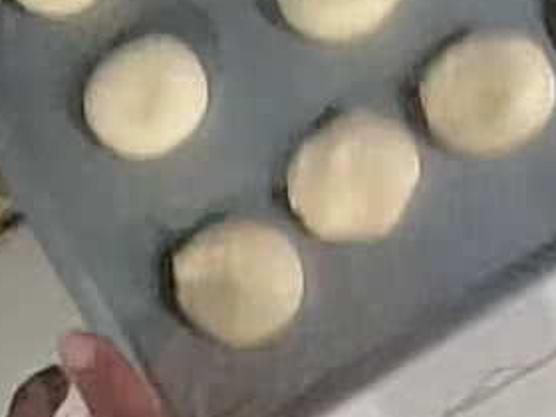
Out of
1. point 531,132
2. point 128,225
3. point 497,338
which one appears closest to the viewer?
point 531,132

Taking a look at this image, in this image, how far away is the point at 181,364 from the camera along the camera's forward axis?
1.783 ft

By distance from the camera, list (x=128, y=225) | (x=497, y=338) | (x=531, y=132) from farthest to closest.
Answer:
1. (x=497, y=338)
2. (x=128, y=225)
3. (x=531, y=132)

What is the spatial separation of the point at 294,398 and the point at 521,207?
121mm

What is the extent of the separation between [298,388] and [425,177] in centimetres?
10.1

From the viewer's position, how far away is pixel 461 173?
0.520 meters

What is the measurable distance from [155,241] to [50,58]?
9.1cm

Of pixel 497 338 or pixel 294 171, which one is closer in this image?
pixel 294 171

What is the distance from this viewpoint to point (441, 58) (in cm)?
50.9

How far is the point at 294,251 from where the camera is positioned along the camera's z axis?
0.529 meters

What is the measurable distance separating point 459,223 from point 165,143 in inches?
4.98

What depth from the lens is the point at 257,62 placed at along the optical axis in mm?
542

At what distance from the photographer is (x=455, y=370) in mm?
942

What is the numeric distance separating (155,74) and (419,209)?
12.3 centimetres

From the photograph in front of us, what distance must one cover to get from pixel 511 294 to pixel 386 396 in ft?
1.445

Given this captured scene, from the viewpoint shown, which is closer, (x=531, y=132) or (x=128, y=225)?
(x=531, y=132)

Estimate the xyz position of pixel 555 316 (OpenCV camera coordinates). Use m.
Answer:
(0.196, 0.076, 0.918)

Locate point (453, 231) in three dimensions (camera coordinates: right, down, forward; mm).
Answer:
(71, 9, 522)

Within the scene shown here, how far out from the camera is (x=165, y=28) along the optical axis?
545mm

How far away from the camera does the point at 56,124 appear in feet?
1.814

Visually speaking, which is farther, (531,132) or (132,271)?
(132,271)

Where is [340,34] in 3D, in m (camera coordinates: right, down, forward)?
(0.025, -0.070, 0.512)

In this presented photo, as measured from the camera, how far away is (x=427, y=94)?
50.8 centimetres
